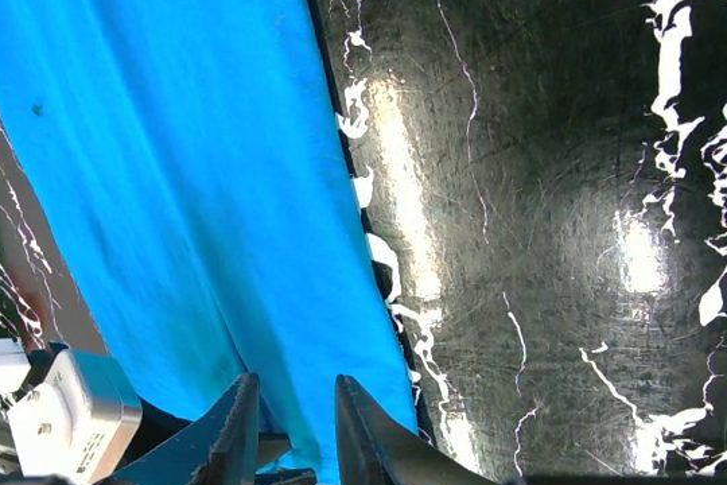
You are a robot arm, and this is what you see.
For the fingertips to be even with the blue cloth at 168,120, the arm must advance 6 inches.
To reach the blue cloth at 168,120, the hand has to go left.
